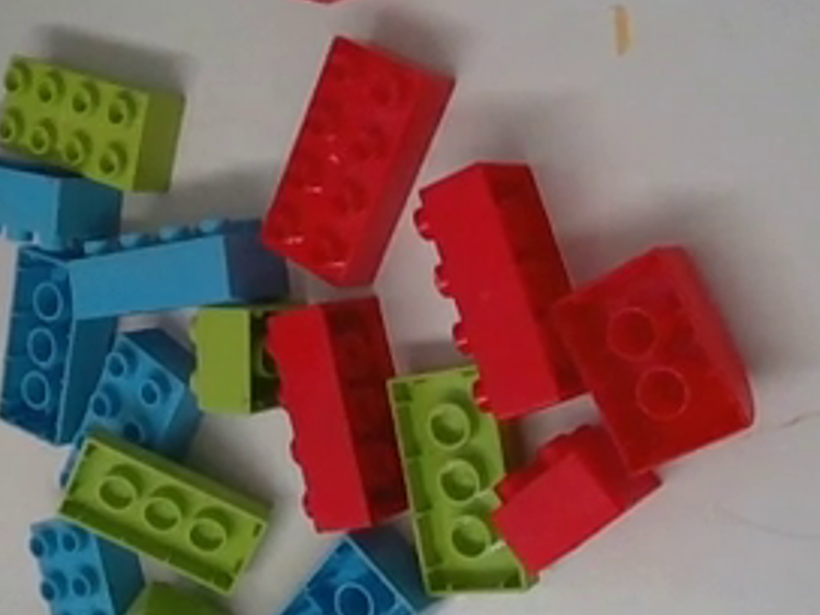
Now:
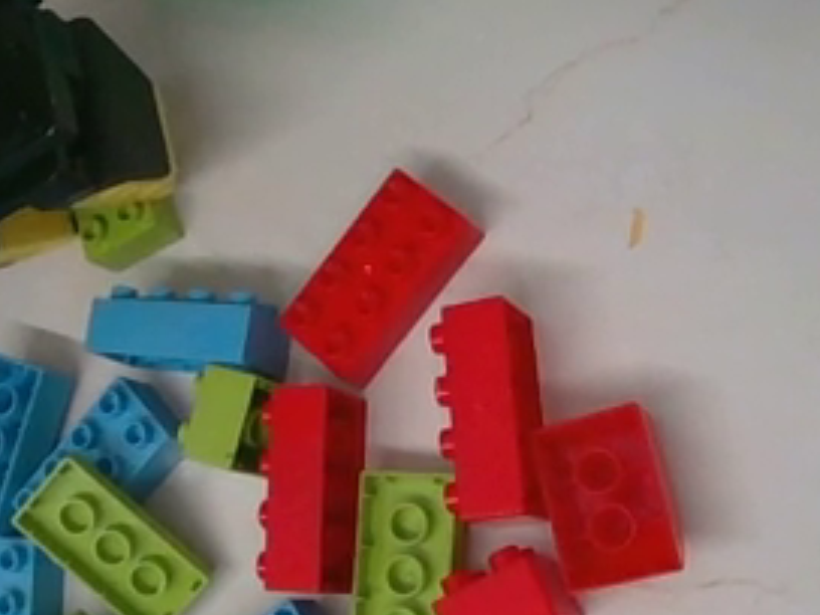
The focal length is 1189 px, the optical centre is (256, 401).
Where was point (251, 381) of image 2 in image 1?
[246, 314]
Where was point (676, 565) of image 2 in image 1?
[744, 421]
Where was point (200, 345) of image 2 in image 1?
[184, 288]
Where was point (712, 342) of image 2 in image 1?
[738, 144]
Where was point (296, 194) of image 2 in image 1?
[246, 85]
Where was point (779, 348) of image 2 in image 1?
[817, 133]
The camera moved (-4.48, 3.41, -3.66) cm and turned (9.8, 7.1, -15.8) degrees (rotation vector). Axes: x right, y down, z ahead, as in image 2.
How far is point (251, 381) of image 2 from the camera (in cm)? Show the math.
In image 1: (246, 314)
Lens distortion: small
Corrected for the turn = (246, 314) rotated by (-9.8, -7.1, 15.8) degrees = (95, 496)
Parallax in x = 95 - 251 = -156 px
Pixels from centre = 95 - 256 = -161 px
Depth = (focal length × move right - pixels from centre × move ahead) / parallax = (1189 × (-4.48) - (-161) × (-3.66)) / (-156) = (-5326.72 - 589.26) / (-156) = -5915.98 / (-156) = 37.9 cm
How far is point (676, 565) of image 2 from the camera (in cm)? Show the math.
In image 1: (744, 421)
Lens distortion: small
Corrected for the turn = (744, 421) rotated by (-9.8, -7.1, 15.8) degrees = (540, 731)
Parallax in y = 731 - 565 = 166 px
Pixels from centre = 731 - 401 = 330 px
Depth = (focal length × move down - pixels from centre × move ahead) / parallax = (1189 × 3.41 - 330 × (-3.66)) / 166 = (4054.49 - (-1207.8)) / 166 = 5262.29 / 166 = 31.7 cm
